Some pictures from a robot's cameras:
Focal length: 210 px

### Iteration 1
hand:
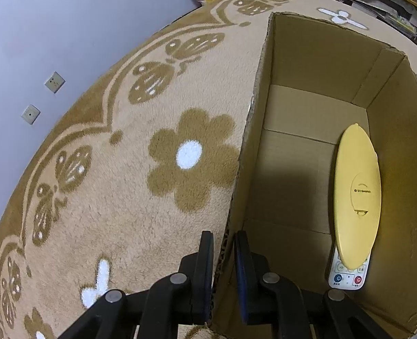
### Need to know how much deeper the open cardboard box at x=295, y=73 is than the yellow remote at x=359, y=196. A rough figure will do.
~5cm


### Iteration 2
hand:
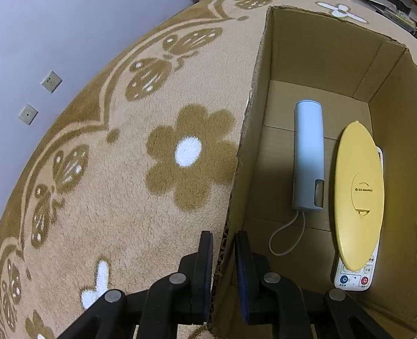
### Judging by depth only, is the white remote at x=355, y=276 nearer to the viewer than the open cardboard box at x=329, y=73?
yes

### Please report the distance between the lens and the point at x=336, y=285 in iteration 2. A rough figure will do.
~14cm

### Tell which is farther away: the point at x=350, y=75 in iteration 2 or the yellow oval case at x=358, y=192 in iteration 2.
the point at x=350, y=75 in iteration 2


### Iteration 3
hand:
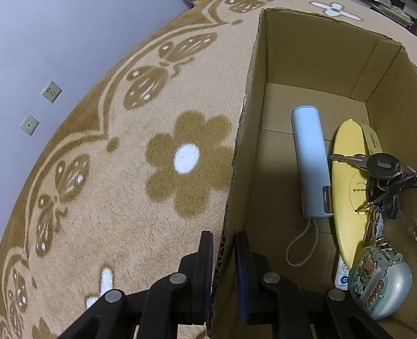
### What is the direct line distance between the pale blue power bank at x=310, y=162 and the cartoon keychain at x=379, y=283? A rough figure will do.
~12cm

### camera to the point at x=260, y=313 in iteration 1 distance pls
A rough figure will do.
~6cm

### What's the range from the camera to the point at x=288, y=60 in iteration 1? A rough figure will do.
~20cm


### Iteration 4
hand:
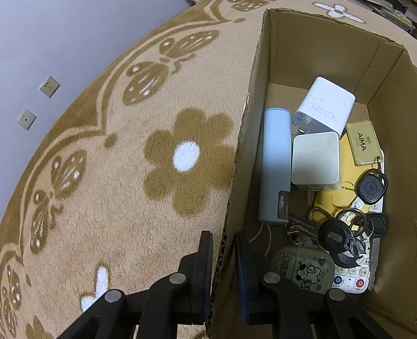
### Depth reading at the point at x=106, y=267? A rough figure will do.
~20cm

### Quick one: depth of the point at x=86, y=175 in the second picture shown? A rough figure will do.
~26cm

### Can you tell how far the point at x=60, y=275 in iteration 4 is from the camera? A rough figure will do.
~21cm

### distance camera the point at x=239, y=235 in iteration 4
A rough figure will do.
~11cm

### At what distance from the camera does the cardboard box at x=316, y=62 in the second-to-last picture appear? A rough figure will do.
~18cm

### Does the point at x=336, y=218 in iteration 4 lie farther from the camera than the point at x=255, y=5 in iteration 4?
no

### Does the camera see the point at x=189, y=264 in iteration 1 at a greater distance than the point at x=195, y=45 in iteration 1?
no

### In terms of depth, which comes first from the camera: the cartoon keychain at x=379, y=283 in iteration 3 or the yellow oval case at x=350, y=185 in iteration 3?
the cartoon keychain

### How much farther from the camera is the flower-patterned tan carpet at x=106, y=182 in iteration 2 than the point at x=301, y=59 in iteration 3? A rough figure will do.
6cm

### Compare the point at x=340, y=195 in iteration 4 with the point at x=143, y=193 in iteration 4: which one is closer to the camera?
the point at x=340, y=195 in iteration 4

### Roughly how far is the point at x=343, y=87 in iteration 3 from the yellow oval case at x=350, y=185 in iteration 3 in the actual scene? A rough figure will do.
~12cm

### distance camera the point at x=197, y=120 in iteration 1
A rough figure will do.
~25cm

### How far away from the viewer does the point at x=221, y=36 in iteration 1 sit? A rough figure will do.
~32cm

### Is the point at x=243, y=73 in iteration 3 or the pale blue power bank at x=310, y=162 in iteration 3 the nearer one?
the pale blue power bank at x=310, y=162 in iteration 3

